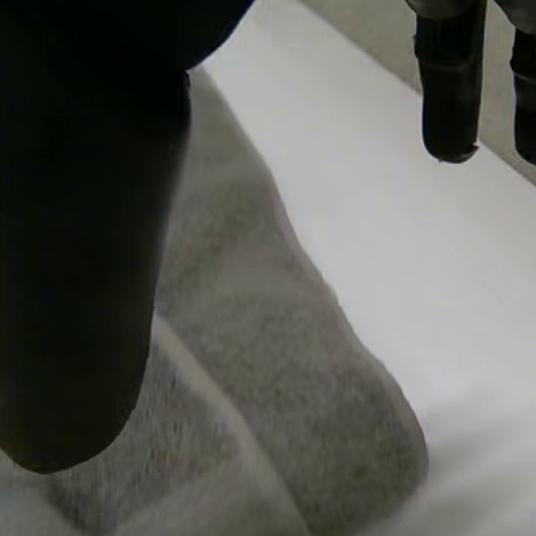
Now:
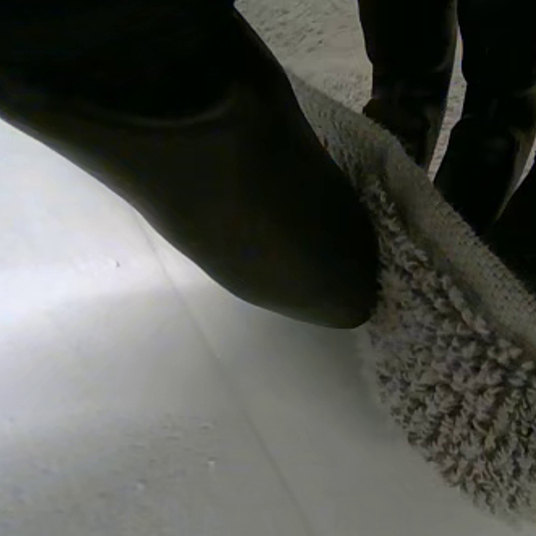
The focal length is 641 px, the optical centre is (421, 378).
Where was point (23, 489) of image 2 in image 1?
out of view
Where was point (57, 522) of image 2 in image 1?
out of view
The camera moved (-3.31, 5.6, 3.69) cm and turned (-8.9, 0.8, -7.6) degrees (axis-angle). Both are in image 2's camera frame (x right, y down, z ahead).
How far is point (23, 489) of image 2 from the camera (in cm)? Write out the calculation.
Same point in image 1: out of view, so can't triangulate
Estimated depth ~ 10.5 cm
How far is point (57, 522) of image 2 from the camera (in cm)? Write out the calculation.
Same point in image 1: out of view, so can't triangulate
Estimated depth ~ 10.5 cm
